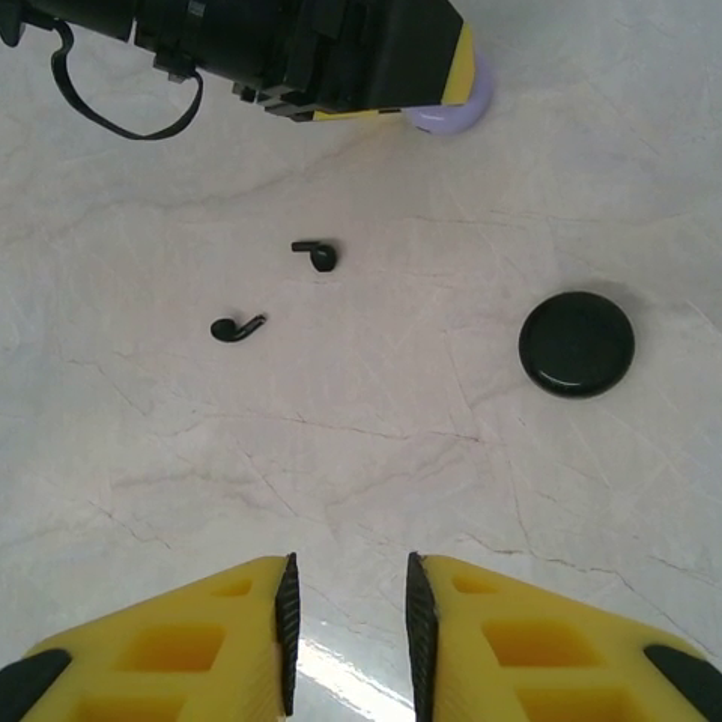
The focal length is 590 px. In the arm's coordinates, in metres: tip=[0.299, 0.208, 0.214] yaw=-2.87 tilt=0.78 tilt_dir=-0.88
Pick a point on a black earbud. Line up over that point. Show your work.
Black earbud: at (226, 331)
Where the gripper would land: (511, 532)
Error right in the image ~ -0.155 m
Error up in the image ~ 0.115 m
Image right, in the arm's axes = (cos(yaw), sin(yaw)) = (cos(-2.87), sin(-2.87)) = (-0.963, -0.268)
Image up, in the arm's axes = (-sin(yaw), cos(yaw)) = (0.268, -0.963)
Move = error right * image right + error up * image up = -0.155 * (-0.963, -0.268) + 0.115 * (0.268, -0.963) = (0.180, -0.069) m
Target = tip + move = (0.299, 0.208) + (0.180, -0.069) = (0.479, 0.139) m
Distance to move = sqrt(0.180**2 + (-0.069)**2) = 0.193 m
Lined up already (within 0.02 m)? 0.193 >= 0.02, so no
